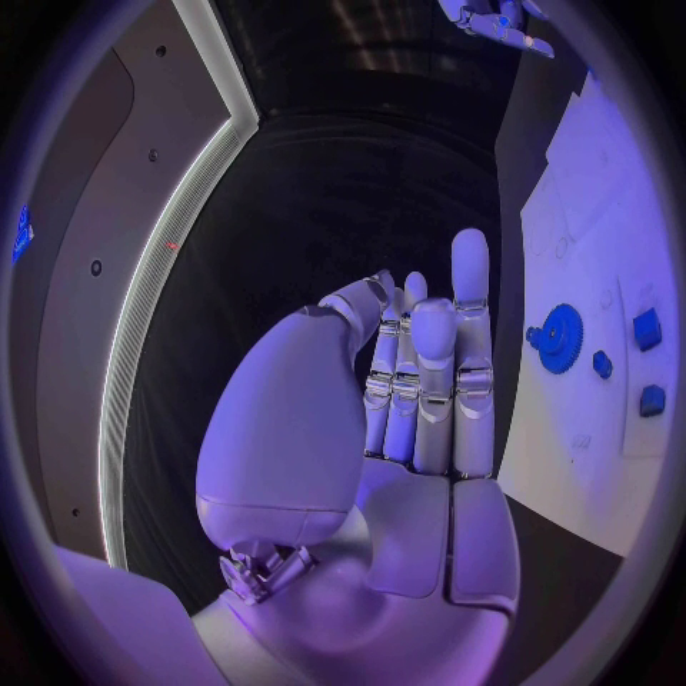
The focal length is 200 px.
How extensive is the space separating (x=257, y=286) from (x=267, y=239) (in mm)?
188

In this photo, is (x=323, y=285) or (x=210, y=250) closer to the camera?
(x=323, y=285)

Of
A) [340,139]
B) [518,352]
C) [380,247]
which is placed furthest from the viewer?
[340,139]

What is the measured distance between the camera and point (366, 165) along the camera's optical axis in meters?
0.75

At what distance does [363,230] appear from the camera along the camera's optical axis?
2.219ft

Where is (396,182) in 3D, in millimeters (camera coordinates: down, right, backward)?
(-543, 217, -697)

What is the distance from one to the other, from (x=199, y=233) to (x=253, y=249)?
548mm

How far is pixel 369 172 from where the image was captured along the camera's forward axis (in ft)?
2.41

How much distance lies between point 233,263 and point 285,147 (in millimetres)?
684

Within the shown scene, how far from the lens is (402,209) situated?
0.66m

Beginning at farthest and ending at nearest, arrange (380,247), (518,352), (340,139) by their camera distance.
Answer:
(340,139), (380,247), (518,352)

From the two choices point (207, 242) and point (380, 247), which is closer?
point (380, 247)

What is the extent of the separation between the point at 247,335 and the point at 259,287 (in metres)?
0.16

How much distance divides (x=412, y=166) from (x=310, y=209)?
0.48 metres

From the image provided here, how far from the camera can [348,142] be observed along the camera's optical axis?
81.2cm

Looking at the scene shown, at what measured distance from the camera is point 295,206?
2.544 feet

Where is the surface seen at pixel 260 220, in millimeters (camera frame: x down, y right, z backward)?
(-466, -405, -805)

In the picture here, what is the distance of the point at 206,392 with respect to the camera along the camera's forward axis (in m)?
0.69

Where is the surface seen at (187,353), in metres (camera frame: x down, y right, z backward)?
(0.045, -0.765, -0.753)

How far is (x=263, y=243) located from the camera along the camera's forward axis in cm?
76.9

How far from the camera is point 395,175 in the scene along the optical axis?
70.6 centimetres

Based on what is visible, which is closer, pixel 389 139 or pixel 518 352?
pixel 518 352

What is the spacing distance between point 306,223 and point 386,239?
338 millimetres
